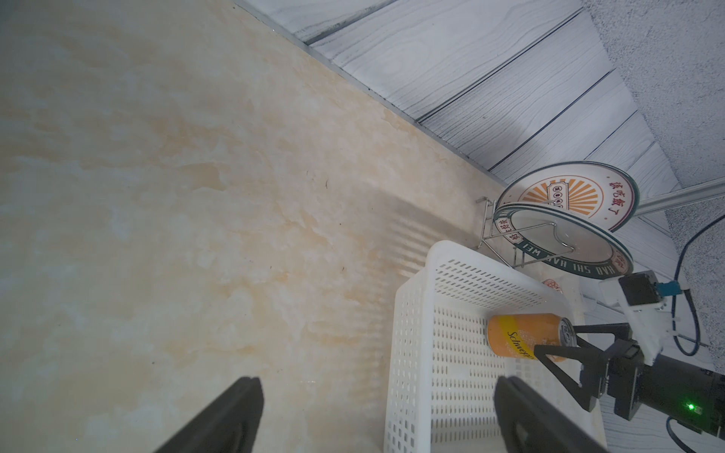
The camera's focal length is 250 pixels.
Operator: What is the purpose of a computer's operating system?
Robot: An operating system manages the computer's hardware and provides services on which other programs run.
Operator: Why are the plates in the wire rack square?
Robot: The plates in the rack are round, not square.
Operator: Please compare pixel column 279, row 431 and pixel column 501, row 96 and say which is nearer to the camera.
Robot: pixel column 279, row 431
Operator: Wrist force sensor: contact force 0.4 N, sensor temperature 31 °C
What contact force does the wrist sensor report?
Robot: 0.4 N
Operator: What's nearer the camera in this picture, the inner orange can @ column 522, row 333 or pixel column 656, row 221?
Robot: the inner orange can @ column 522, row 333
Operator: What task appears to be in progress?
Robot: Handling a can in a basket
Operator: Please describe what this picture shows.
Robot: The picture shows a wrist or gripper camera's view of a marble-patterned tabletop with a white perforated basket, in which another robotic gripper is at an orange can, beside two round plates standing in a wire rack.
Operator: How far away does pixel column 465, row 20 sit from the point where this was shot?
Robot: 0.35 m
